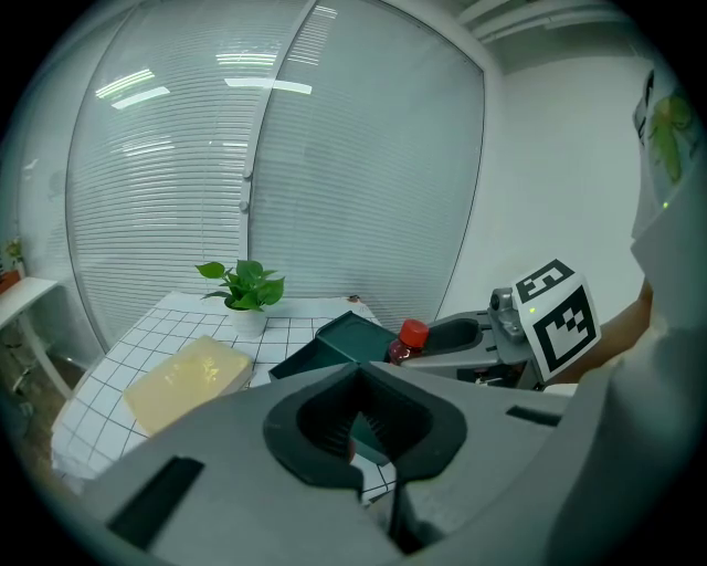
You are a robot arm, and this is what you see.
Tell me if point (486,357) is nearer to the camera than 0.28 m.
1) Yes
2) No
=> 1) Yes
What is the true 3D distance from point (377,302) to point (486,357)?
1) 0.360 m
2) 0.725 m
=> 2) 0.725 m
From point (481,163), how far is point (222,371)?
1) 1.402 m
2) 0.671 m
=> 1) 1.402 m
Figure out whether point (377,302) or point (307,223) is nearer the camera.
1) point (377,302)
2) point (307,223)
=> 2) point (307,223)
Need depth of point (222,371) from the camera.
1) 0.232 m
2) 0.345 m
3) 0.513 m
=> 1) 0.232 m
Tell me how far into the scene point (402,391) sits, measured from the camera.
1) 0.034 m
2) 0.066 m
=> 2) 0.066 m
